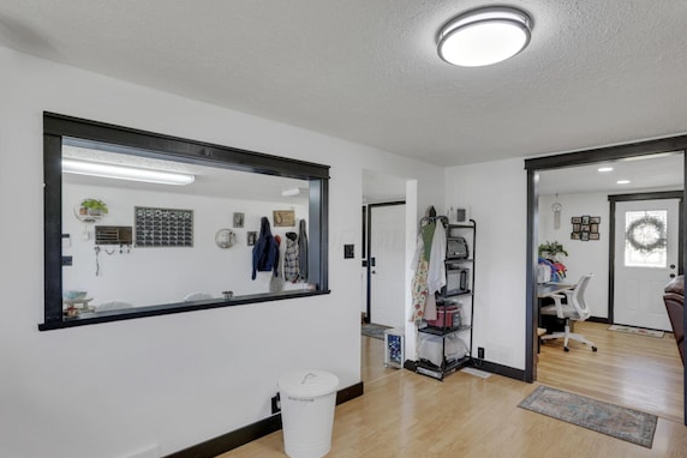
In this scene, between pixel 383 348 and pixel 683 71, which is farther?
pixel 383 348

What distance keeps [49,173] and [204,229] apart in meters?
3.55

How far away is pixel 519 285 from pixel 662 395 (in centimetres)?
146

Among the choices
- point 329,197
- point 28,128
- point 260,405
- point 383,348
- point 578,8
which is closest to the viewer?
point 578,8

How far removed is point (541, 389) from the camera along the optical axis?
3272 mm

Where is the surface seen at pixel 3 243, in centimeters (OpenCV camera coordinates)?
(-152, 7, 165)

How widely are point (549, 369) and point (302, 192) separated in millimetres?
3466

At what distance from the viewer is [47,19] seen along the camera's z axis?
1442mm

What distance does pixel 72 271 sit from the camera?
14.0 ft

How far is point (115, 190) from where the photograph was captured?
15.0 feet

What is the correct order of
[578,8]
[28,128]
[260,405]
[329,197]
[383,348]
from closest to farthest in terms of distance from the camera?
[578,8], [28,128], [260,405], [329,197], [383,348]

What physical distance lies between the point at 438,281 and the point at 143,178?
3074 mm

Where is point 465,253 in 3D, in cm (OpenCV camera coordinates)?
(130, 27, 386)

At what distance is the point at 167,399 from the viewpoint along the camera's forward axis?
6.87ft

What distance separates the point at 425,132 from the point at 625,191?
467cm

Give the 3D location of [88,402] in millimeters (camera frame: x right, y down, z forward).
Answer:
(-1291, 880, 1840)

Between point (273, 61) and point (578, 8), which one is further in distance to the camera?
point (273, 61)

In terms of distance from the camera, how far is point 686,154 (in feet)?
8.79

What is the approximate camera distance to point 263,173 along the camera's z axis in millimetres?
2669

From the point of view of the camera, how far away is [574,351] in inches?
173

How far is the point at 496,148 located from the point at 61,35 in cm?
305

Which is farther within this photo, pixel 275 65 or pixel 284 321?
pixel 284 321

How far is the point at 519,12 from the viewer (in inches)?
51.7
